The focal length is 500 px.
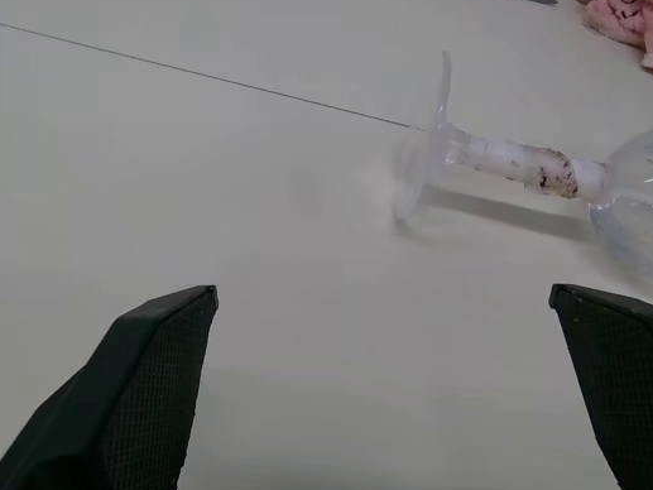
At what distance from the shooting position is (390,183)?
23.6 cm

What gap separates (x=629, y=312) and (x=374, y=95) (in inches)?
9.36

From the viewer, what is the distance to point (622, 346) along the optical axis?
0.253ft

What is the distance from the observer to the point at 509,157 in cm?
20.4

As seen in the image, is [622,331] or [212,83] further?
[212,83]

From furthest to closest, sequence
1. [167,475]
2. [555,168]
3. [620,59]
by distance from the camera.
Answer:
[620,59] → [555,168] → [167,475]

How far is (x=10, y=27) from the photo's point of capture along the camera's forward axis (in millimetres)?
266

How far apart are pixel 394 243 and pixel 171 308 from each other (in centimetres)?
13.9

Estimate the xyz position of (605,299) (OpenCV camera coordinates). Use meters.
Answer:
(0.048, 0.010, 0.085)

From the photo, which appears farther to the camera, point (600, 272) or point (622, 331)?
point (600, 272)

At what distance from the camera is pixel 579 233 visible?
236mm

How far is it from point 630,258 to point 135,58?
10.59 inches

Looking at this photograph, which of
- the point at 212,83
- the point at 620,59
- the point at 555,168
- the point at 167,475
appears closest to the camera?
the point at 167,475

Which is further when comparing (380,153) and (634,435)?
(380,153)

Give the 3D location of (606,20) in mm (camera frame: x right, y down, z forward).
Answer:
(271, -217, 476)

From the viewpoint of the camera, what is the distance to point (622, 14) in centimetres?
46.5

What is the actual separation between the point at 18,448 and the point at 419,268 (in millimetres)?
161

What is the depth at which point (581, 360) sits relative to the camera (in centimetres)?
9.0

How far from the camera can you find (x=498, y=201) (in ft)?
0.79

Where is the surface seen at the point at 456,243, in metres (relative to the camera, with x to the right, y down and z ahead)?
(0.057, -0.001, 0.215)

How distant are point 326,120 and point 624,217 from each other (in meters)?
0.15

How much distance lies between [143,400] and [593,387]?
0.243 ft

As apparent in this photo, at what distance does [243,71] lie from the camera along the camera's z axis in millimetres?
281
